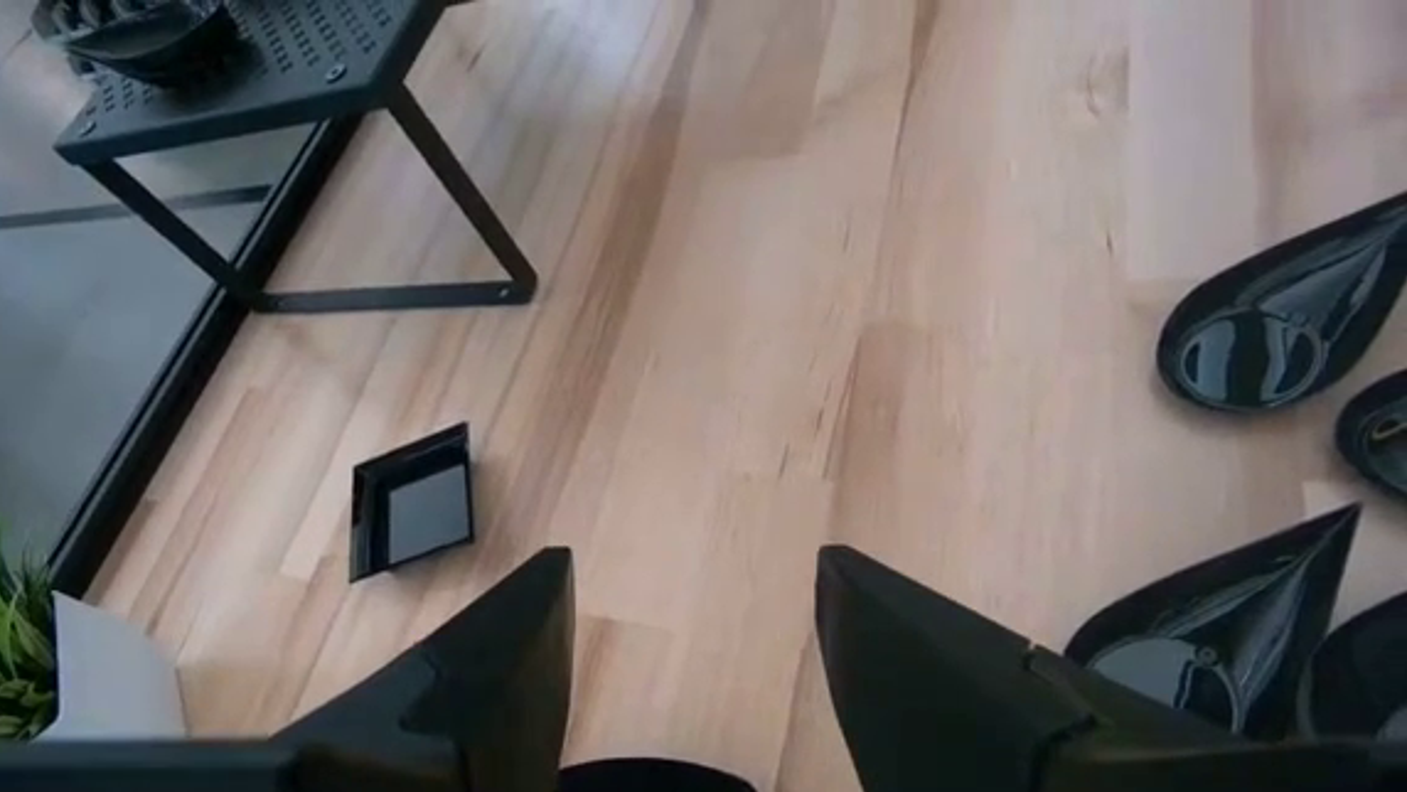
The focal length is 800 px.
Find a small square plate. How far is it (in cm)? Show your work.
Pixel: (412, 517)
Endpoints: (351, 520), (470, 481)
Apparent size = sqrt((470 - 351)**2 + (520 - 481)**2) = 125 px
Physical size ~ 5.7 cm
Distance = focal length * physical size / apparent size = 800 * 5.7 / 125 = 36.5 cm
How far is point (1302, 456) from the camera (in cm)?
24.1
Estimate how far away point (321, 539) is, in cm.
38.1
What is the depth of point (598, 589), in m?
0.311
